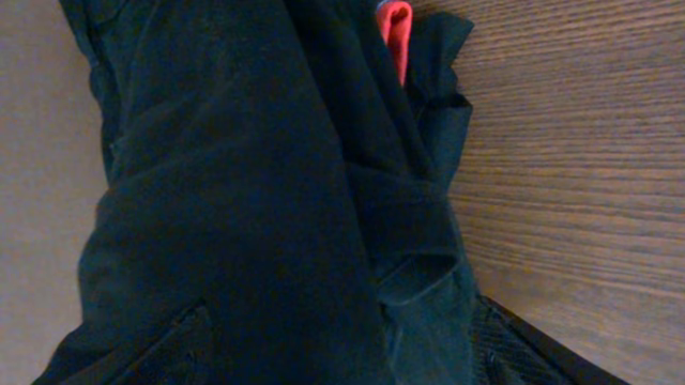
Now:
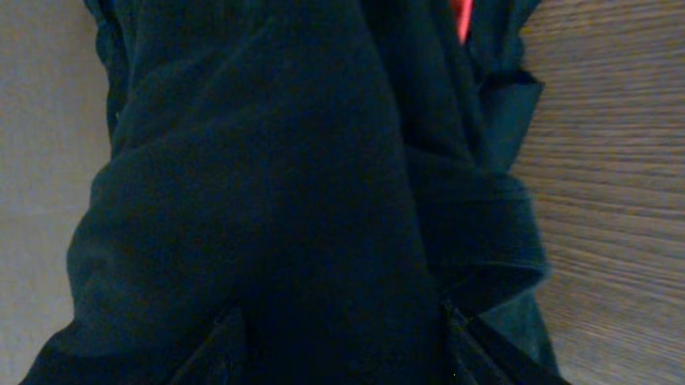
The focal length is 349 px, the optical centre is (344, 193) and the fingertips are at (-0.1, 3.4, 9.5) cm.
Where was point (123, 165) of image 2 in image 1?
[125, 191]
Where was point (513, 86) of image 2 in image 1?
[448, 109]
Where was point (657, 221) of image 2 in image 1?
[569, 215]
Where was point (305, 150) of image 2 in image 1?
[268, 172]
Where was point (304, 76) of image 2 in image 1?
[265, 115]
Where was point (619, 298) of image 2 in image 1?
[546, 282]
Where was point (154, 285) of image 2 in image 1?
[151, 285]
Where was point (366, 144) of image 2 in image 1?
[315, 165]
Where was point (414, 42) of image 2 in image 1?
[353, 82]
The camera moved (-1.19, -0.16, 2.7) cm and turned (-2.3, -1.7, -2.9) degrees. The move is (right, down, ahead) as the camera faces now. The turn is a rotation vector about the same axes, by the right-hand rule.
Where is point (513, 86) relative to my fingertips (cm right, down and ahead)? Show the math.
Same point in image 1: (448, 109)
Lens distortion: small
Without the rotation = (448, 109) rotated by (2.3, 1.7, 2.9) degrees = (465, 99)
Shift in x = 465 - 513 = -48 px
Pixels from centre = 465 - 344 = 121 px
Depth = (focal length * move right - pixels from centre * move ahead) / shift = (349 * (-1.19) - 121 * 2.7) / (-48) = (-415.31 - 326.7) / (-48) = -742.01 / (-48) = 15.5 cm
Right of the camera = (x - centre x) * depth / focal length = (513 - 344) * 15.5 / 349 = 7.5 cm
Down from the camera = (y - centre y) * depth / focal length = (86 - 193) * 15.5 / 349 = -4.8 cm
From the fingertips = (right, down, depth) - fingertips = (7.5, -4.8, 15.5) - (-0.1, 3.4, 9.5) = (7.6, -8.2, 6.0) cm
Between the fingers? no
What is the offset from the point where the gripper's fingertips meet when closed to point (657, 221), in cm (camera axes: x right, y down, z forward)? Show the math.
Same point in image 1: (569, 215)
Lens distortion: small
Without the rotation = (569, 215) rotated by (2.3, 1.7, 2.9) degrees = (582, 213)
Shift in x = 582 - 657 = -75 px
Pixels from centre = 582 - 344 = 238 px
Depth = (focal length * move right - pixels from centre * move ahead) / shift = (349 * (-1.19) - 238 * 2.7) / (-75) = (-415.31 - 642.6) / (-75) = -1057.91 / (-75) = 14.1 cm
Right of the camera: about 12.8 cm
Down from the camera: about 1.2 cm
From the fingertips = (right, down, depth) - fingertips = (12.8, 1.2, 14.1) - (-0.1, 3.4, 9.5) = (12.9, -2.2, 4.6) cm
Between the fingers? no
